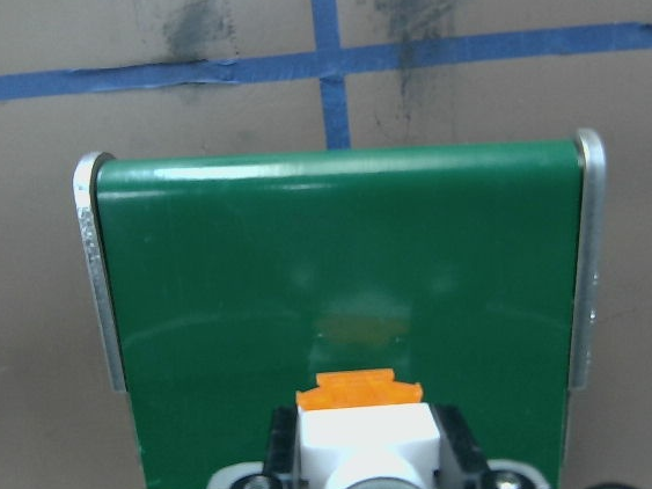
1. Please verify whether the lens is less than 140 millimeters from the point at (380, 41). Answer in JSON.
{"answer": false}
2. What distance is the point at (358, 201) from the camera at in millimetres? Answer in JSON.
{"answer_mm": 164}
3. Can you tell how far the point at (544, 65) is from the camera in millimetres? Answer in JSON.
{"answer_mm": 214}
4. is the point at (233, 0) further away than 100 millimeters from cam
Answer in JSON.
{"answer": true}
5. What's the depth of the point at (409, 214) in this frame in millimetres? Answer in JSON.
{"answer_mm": 165}
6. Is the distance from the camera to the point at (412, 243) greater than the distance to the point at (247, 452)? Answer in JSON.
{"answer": false}
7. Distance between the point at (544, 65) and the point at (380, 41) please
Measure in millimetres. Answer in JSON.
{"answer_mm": 67}
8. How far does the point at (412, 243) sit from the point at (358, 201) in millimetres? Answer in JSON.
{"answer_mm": 22}
